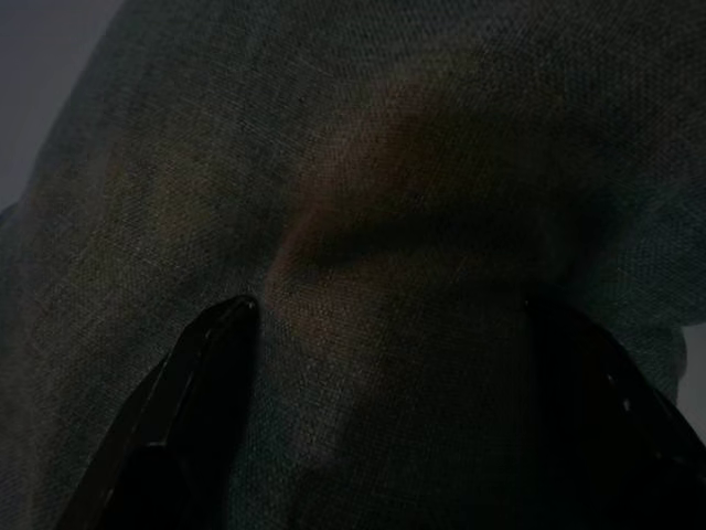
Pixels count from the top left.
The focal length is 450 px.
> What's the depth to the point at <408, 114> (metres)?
0.083 m
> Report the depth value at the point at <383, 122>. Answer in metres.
0.085 m
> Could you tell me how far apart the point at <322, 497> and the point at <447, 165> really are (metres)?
0.065 m
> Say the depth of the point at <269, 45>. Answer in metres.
0.098 m
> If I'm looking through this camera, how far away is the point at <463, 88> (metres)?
0.080 m
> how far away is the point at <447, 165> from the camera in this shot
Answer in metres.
0.082 m
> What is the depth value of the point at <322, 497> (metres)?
0.082 m
